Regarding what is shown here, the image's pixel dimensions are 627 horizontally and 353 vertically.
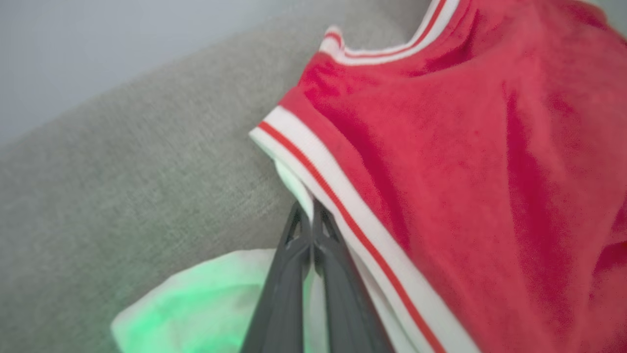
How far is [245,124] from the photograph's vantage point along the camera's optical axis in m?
0.131

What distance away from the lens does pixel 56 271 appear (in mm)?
90

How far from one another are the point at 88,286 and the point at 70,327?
0.051 feet

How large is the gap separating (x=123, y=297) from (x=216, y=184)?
0.057 m

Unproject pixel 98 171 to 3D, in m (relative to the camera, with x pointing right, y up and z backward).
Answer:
(-0.102, -0.001, -0.113)

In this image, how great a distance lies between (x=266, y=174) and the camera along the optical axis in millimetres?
120

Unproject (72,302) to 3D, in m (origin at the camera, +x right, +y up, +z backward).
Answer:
(-0.092, -0.051, -0.087)

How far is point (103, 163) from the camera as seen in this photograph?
0.378 feet

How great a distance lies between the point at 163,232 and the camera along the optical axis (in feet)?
0.336

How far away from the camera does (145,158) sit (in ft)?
0.388

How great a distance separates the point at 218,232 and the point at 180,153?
0.150 ft

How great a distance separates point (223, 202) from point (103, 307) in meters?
0.059

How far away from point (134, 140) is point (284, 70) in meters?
0.094

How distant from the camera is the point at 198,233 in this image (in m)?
0.105

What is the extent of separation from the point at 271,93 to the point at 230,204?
70mm

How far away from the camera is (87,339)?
8.5cm

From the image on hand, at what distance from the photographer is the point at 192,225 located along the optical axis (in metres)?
0.105

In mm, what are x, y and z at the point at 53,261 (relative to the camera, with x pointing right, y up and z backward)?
(-105, -37, -92)
